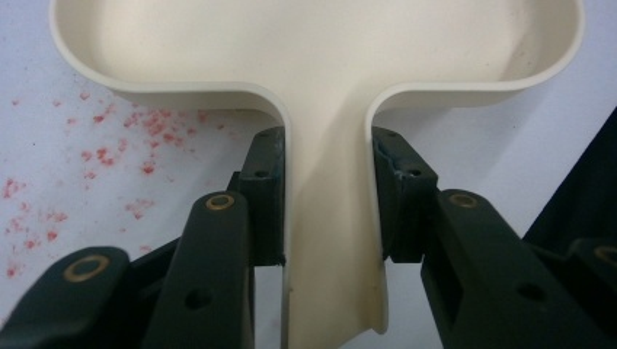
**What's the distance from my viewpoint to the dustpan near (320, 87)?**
Estimated at 0.115 meters.

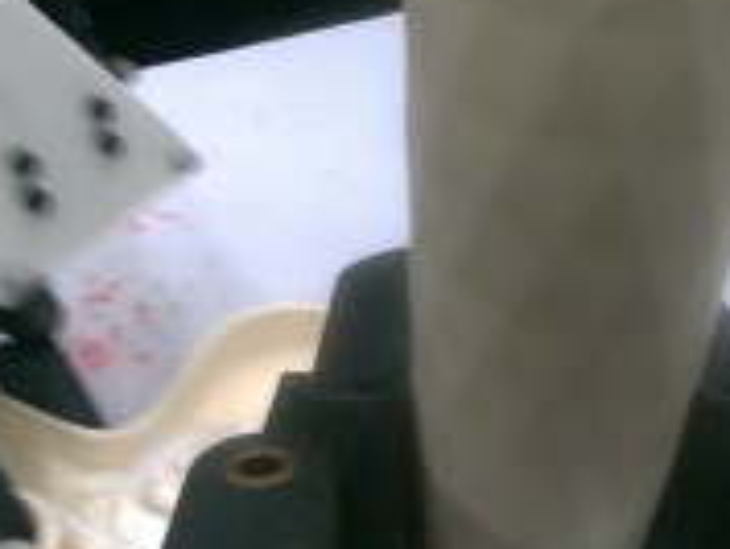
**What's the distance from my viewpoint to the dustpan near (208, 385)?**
Estimated at 0.280 meters.

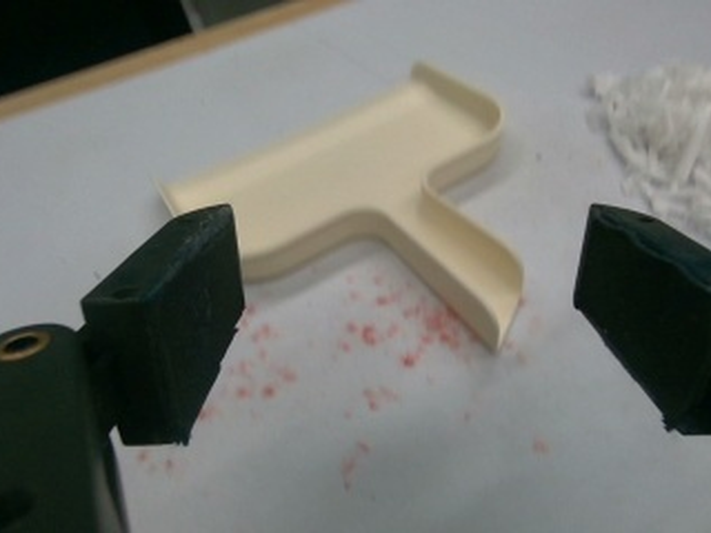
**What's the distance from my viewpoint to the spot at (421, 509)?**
Estimated at 0.143 meters.

